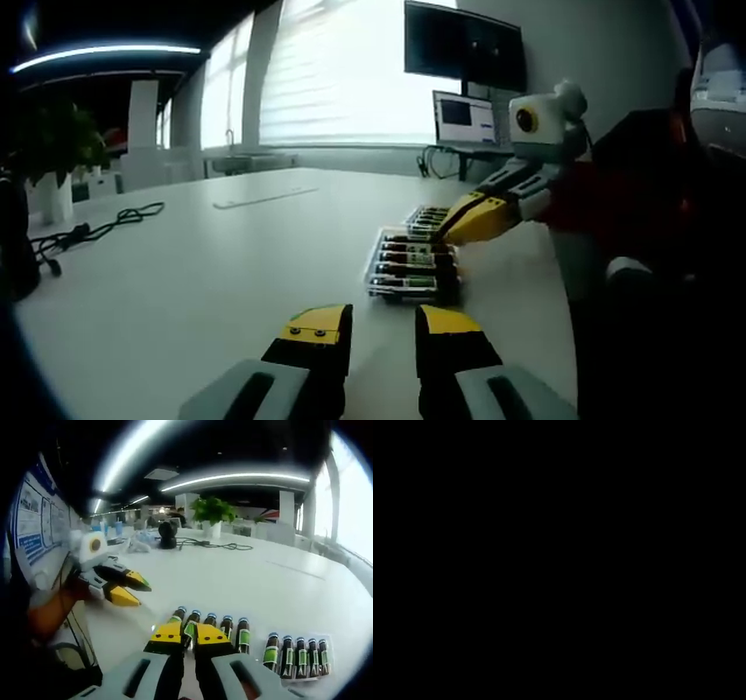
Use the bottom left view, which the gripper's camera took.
Estimate how far the spot at pixel (242, 475) lies from the potted plant at pixel (211, 510) in the physical scene. -> 3.79 metres
Which of these two is further from the camera: the spot at pixel (202, 606), the spot at pixel (124, 648)? -> The spot at pixel (202, 606)
What's nearer the camera in this picture, the potted plant at pixel (211, 510) or the spot at pixel (282, 481)? -> The potted plant at pixel (211, 510)
Checking: how far is the spot at pixel (102, 499) from my camera right now? -> 4.13 metres
Tell which is farther away: the spot at pixel (242, 475) or the spot at pixel (250, 507). -> The spot at pixel (250, 507)
